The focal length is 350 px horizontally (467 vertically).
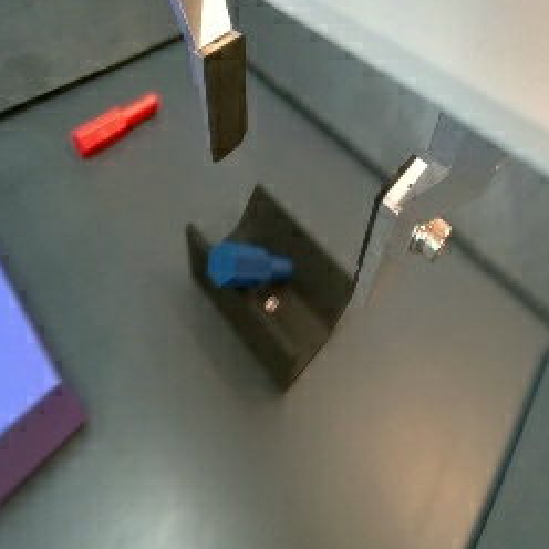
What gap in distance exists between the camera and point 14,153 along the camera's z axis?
1.199 feet

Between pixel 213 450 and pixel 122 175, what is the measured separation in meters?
0.24

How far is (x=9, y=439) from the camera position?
196 millimetres

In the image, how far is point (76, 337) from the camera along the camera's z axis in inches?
10.90

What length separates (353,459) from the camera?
0.26 meters

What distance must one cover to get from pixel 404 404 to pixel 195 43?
25.0cm

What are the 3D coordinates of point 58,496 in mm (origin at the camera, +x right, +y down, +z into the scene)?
(-143, 110, 224)

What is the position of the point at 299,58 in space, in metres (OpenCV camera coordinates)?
(0.034, -0.214, 0.456)

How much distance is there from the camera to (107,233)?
12.96 inches

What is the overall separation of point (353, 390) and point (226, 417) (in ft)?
0.34

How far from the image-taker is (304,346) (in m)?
0.29

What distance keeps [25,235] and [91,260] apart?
6.8cm

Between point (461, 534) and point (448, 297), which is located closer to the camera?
point (461, 534)

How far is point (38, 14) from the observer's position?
0.40 metres

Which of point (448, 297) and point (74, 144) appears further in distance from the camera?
point (74, 144)

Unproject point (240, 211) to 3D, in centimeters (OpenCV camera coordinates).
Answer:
(-3.6, -4.9, 36.3)

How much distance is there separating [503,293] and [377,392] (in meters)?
0.17

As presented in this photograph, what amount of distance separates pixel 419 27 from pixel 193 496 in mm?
239

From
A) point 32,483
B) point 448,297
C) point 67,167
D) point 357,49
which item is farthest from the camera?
point 67,167

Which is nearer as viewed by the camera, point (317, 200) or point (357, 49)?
point (357, 49)

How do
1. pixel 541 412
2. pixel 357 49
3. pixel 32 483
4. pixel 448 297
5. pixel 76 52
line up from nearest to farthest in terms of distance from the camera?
pixel 357 49 < pixel 32 483 < pixel 541 412 < pixel 448 297 < pixel 76 52

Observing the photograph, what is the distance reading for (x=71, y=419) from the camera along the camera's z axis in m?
0.23

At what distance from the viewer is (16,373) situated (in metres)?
0.20
